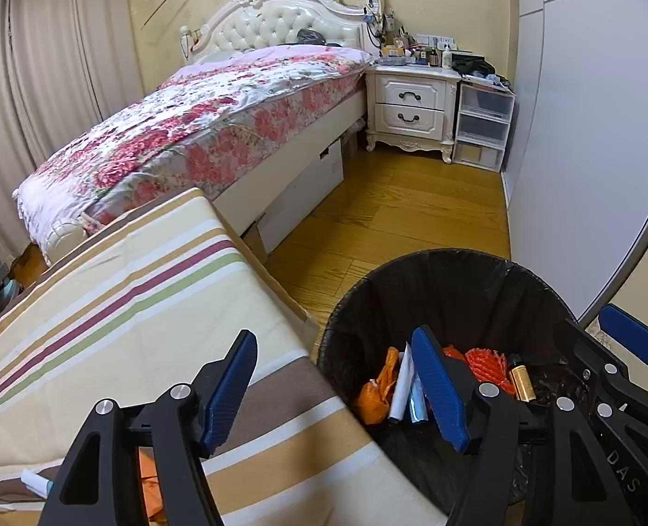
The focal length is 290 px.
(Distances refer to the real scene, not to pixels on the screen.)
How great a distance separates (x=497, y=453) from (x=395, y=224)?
119.3cm

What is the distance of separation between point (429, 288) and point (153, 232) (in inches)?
12.01

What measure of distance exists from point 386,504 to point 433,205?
131.6 cm

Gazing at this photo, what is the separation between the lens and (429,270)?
30.0 centimetres

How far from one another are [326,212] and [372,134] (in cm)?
69.9

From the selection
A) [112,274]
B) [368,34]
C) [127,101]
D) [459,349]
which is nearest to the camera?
[112,274]

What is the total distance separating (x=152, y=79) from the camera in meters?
2.171

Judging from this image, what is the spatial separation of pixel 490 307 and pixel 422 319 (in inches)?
3.38

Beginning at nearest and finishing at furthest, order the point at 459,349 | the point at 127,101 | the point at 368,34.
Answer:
the point at 459,349
the point at 368,34
the point at 127,101

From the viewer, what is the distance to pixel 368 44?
1459 millimetres

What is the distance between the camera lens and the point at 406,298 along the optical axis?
0.303 m

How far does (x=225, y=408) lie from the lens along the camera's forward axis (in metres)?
0.079

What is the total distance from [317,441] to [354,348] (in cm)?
15.2

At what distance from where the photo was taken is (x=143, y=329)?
0.176 metres

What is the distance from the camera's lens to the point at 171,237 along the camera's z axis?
0.799 ft

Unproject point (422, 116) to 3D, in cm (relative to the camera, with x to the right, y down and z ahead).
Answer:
(54.8, -83.1, 138.3)

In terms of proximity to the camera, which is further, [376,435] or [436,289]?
[436,289]

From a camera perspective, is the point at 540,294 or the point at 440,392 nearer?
the point at 440,392

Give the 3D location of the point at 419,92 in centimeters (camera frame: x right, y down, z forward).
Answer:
(51.6, -93.8, 129.4)

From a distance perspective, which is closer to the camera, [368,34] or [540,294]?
[540,294]

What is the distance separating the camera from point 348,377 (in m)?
0.258

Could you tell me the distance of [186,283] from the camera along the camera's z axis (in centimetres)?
20.1

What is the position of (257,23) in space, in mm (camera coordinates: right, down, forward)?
(-533, -1836, 1558)
